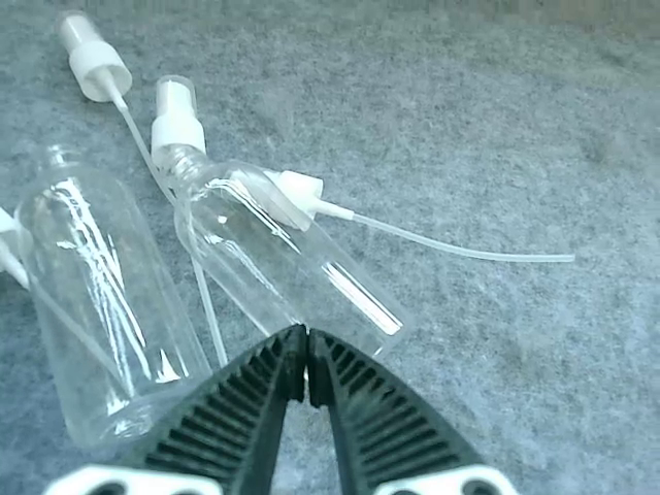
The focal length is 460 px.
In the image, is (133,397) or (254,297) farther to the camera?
(254,297)

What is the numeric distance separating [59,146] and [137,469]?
0.589ft

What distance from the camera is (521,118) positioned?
27.0 centimetres

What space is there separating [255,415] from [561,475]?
0.443ft

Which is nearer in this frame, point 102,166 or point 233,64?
point 102,166

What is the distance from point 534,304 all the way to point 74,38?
9.62 inches

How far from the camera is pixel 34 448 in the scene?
149 mm

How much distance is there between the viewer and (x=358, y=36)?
282 millimetres

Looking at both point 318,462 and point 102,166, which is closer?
point 318,462

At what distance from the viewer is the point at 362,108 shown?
0.25 metres

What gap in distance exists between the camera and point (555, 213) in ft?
0.78

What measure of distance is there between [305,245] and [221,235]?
0.03 metres

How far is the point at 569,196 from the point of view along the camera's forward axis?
246mm

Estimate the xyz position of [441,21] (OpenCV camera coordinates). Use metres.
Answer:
(0.065, -0.149, 0.306)

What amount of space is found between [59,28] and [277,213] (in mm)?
165

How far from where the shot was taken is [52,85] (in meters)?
0.22

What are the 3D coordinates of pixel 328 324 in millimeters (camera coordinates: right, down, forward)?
(-5, 30, 183)

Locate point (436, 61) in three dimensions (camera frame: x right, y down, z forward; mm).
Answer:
(57, -114, 283)

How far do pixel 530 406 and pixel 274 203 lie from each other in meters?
0.13

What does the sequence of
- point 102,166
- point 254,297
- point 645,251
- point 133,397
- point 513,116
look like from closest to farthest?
point 133,397
point 254,297
point 102,166
point 645,251
point 513,116

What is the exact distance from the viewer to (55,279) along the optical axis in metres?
0.15

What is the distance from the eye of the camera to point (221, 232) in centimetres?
18.5

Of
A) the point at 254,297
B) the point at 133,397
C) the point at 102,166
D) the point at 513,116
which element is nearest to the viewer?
the point at 133,397
